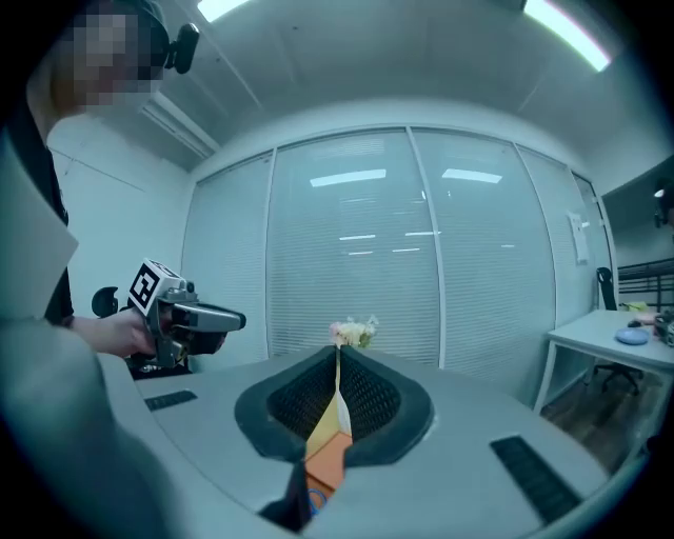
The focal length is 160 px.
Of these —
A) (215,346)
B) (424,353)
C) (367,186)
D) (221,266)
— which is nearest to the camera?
(215,346)

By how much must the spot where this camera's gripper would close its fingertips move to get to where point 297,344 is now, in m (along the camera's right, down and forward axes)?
(-0.249, 0.440, 0.839)

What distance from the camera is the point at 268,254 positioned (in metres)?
1.044

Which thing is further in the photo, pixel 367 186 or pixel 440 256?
pixel 367 186

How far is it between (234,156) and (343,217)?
135.2 cm

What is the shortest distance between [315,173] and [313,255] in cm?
60.9

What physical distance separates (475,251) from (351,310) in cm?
84.4

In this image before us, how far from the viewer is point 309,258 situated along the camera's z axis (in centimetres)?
98.6

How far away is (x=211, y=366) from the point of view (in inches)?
40.88

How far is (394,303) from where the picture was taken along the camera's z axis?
2.821ft

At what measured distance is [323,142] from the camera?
106.6 cm

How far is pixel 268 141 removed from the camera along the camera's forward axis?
1.162 m

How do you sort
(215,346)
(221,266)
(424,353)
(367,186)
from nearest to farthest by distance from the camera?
1. (215,346)
2. (424,353)
3. (367,186)
4. (221,266)

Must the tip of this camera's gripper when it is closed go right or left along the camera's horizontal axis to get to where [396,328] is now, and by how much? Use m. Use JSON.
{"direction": "right", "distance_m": 0.342}

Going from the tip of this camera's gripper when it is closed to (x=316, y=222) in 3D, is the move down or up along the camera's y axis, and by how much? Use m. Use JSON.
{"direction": "up", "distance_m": 0.347}

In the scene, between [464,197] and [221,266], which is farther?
[221,266]

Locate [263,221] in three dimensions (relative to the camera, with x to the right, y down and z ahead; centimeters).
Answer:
(-53.7, -33.9, 107.6)

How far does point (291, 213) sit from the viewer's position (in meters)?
1.042

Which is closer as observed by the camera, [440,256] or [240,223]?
[440,256]

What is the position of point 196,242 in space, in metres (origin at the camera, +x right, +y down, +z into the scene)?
(-1.325, -0.239, 1.198)

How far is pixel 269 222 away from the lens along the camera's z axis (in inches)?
42.03

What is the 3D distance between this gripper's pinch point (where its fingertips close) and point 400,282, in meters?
0.843

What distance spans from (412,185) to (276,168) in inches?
40.57

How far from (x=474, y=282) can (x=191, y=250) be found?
2272mm

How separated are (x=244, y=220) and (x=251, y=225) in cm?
8.9

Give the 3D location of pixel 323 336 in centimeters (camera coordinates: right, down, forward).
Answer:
(-8.3, 41.6, 92.1)

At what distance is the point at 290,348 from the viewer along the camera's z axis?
953mm
